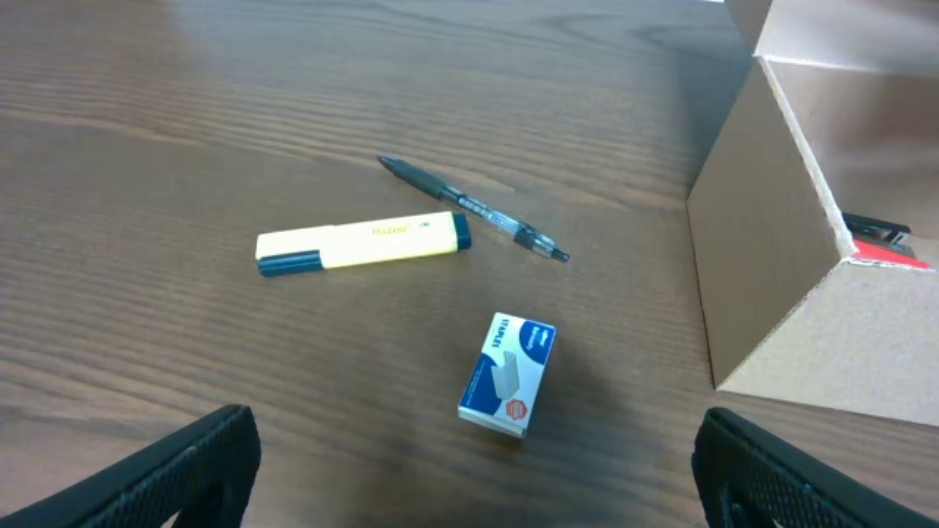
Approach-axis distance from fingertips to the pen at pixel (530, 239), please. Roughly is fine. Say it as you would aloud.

one hundred eighty-four millimetres

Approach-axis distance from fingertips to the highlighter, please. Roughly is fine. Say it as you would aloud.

one hundred sixty-five millimetres

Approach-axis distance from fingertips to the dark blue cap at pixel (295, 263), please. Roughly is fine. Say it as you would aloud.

one hundred sixty millimetres

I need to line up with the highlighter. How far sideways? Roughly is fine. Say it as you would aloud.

seventy-eight millimetres left

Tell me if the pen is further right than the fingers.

yes

